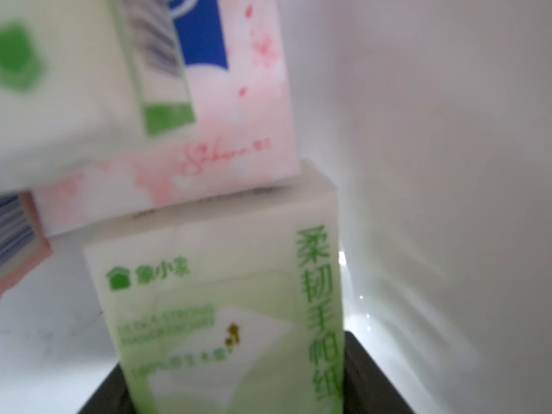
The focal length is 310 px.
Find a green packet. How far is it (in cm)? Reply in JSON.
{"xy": [218, 273], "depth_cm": 6.2}
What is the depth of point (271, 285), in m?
0.064
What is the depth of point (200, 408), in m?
0.069
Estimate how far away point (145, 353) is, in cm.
6.5
